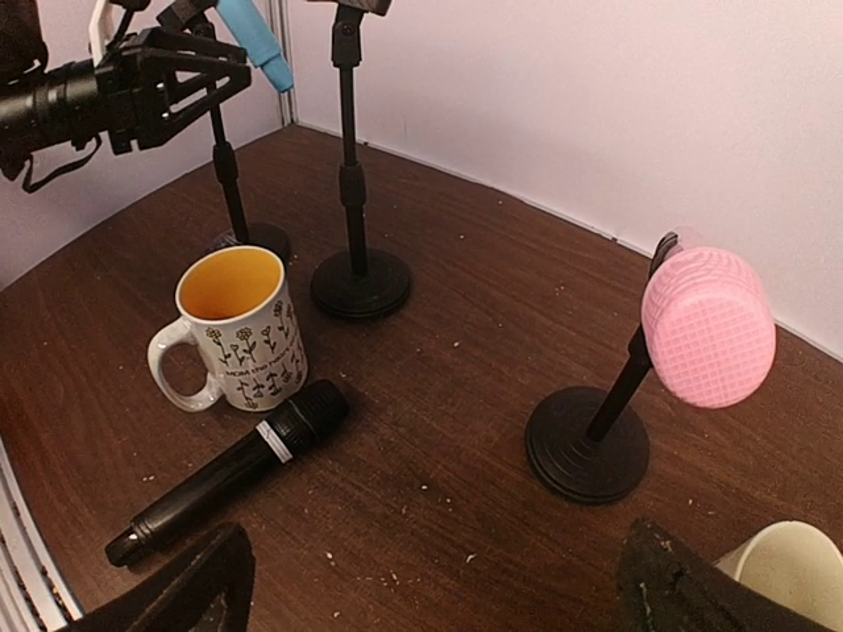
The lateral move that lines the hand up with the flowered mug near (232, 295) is 0.170 m to the left.
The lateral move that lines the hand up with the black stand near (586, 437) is 0.127 m to the right.
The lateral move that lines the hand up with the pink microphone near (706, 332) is 0.071 m to the right.
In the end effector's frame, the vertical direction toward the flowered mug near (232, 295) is down.
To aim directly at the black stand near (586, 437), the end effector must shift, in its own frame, down.
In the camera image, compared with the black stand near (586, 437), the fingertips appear lower.
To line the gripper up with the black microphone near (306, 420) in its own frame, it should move 0.094 m to the left and 0.117 m down.
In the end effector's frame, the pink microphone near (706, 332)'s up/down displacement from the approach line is 0.041 m up.
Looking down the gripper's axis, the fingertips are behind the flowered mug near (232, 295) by 0.271 m.
